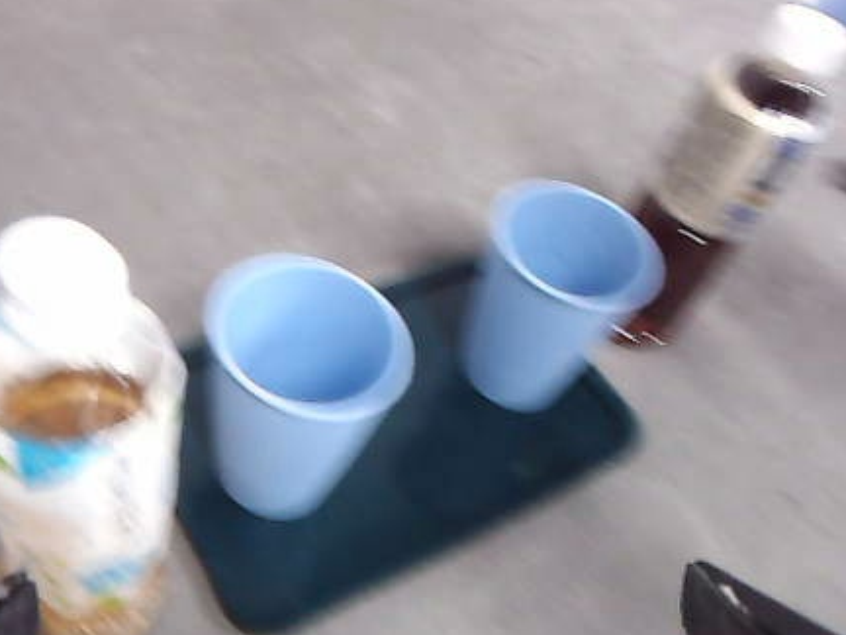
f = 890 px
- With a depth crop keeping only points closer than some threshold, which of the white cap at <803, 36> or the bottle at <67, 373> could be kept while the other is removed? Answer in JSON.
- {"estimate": "the bottle"}
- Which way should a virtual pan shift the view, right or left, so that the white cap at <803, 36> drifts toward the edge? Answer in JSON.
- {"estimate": "left"}
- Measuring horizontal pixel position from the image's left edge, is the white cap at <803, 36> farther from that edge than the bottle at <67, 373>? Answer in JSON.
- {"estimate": "yes"}
